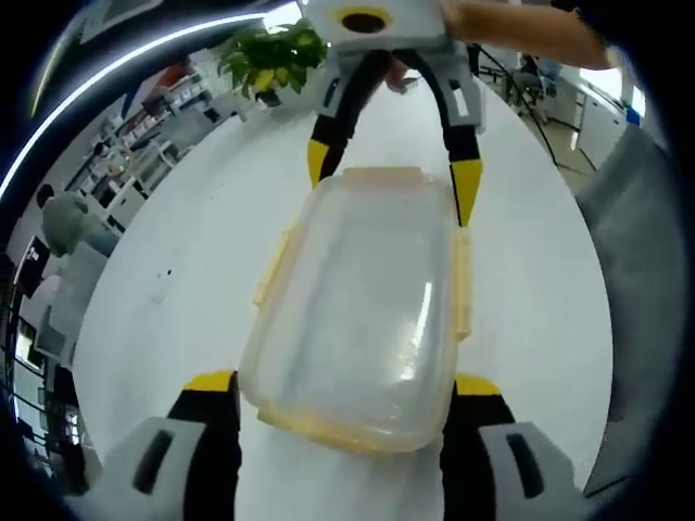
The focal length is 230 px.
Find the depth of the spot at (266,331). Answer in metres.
0.115 metres
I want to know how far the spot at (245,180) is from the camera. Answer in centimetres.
37.0 centimetres
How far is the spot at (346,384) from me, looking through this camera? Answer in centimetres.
9.4 centimetres
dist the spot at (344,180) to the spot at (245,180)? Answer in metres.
0.281 metres
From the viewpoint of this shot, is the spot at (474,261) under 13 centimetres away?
no
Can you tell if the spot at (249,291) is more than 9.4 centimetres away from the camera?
yes
